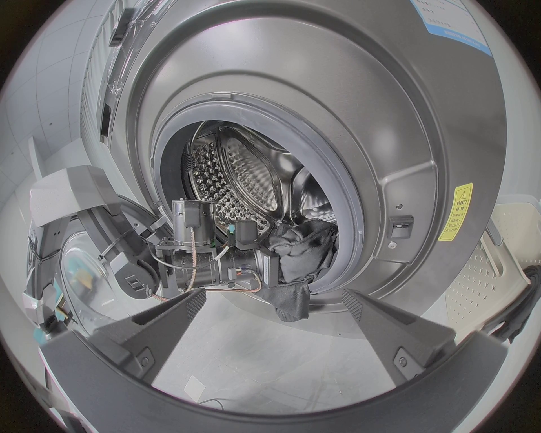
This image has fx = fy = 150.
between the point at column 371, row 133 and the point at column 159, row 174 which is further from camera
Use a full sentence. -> Of the point at column 371, row 133 and the point at column 159, row 174, the more distant from the viewpoint is the point at column 159, row 174.
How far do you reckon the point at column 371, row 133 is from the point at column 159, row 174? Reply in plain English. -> Straight-line distance, the point at column 371, row 133 to the point at column 159, row 174: 259 millimetres.
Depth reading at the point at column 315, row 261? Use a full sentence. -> The camera's distance to the point at column 315, row 261 comes out to 193 millimetres.
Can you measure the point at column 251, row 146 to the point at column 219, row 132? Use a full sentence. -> The distance separating the point at column 251, row 146 and the point at column 219, row 132 is roughly 131 millimetres.
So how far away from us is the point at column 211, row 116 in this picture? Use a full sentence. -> The distance between the lens and the point at column 211, row 116 is 104 millimetres.
